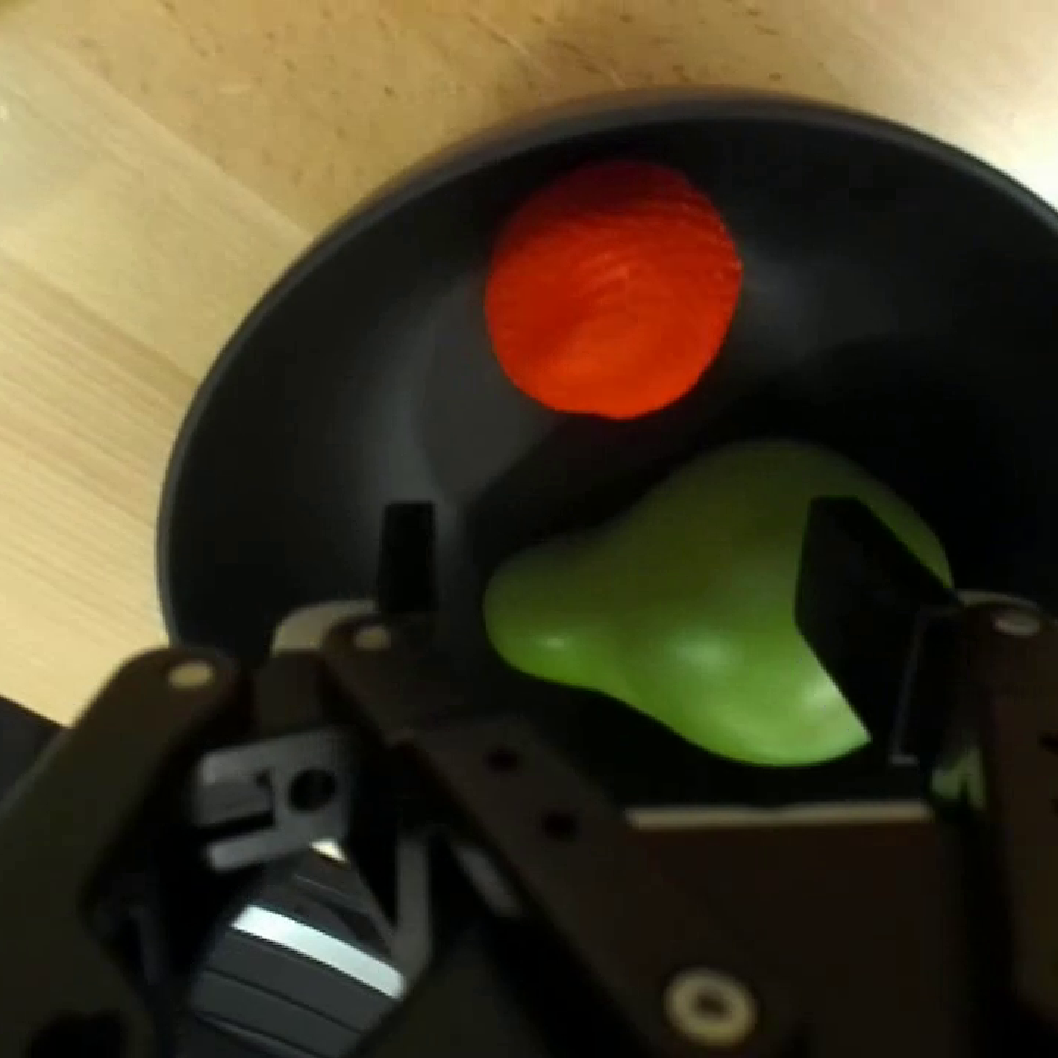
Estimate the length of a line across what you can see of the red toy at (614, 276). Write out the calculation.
Actual size: about 4.1 cm
Edge pixels: (588, 415), (637, 161)
Size in pixels = sqrt((637 - 588)^2 + (415 - 161)^2) = 259 px
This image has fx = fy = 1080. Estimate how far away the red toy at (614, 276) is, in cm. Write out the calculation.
Depth = focal length * actual size / size in pixels = 1080 * 4.1 / 259 = 17.1 cm
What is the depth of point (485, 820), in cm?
8.6
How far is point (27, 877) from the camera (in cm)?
8.6
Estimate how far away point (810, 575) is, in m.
0.17
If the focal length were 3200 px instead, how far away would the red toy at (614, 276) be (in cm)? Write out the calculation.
Depth = focal length * actual size / size in pixels = 3200 * 4.1 / 259 = 50.7 cm
